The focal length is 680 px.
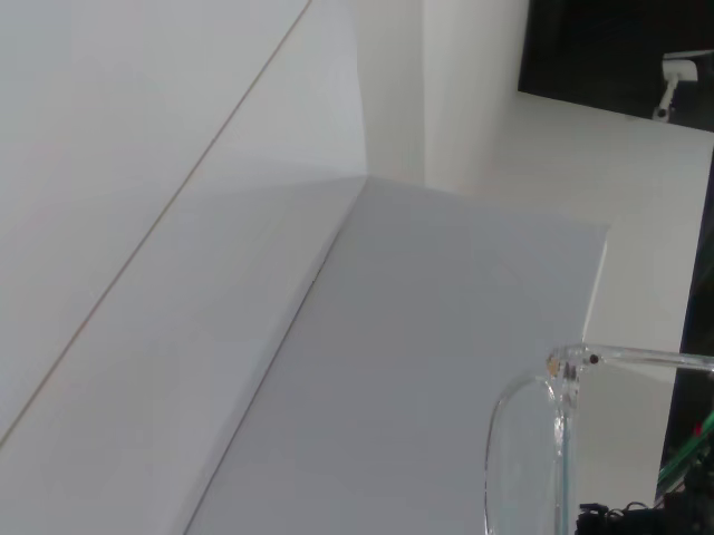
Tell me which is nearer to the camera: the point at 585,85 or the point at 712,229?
the point at 585,85

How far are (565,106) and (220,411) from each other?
78.15 inches

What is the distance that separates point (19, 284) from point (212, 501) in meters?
0.450

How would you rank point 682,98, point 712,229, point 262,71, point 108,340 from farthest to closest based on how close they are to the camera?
point 712,229, point 682,98, point 262,71, point 108,340

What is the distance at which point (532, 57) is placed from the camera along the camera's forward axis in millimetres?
2391

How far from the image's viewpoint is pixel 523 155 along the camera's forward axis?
2282mm

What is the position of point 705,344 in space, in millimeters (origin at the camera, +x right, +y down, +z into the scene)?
(1868, 390, 3603)

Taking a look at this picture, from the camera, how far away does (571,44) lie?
2.333 metres

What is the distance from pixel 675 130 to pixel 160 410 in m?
2.157

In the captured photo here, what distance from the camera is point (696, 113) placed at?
232.5 cm

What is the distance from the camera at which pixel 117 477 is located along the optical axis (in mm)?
626

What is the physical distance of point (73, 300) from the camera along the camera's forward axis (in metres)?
0.502

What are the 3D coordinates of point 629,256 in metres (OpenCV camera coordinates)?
(0.821, -0.041, 2.007)

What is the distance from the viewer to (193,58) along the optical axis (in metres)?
0.560

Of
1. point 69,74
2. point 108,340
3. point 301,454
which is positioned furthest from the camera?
point 301,454

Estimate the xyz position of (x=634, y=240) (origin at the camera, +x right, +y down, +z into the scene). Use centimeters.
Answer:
(84.7, -9.2, 204.0)

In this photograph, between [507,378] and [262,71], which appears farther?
[507,378]

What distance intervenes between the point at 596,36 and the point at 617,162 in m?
0.441

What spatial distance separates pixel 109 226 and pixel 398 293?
50.1 cm

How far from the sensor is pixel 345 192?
997 mm

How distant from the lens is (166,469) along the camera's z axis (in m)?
0.709

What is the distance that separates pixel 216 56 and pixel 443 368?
0.485 meters
